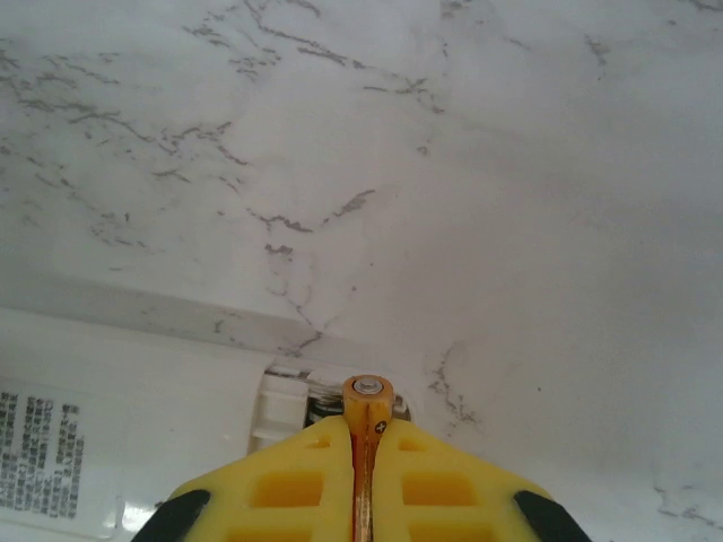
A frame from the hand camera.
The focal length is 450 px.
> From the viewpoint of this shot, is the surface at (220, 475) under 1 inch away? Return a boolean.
False
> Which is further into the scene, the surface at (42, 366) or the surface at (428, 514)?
Probably the surface at (42, 366).
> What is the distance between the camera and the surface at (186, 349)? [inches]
Estimated at 4.1 inches.
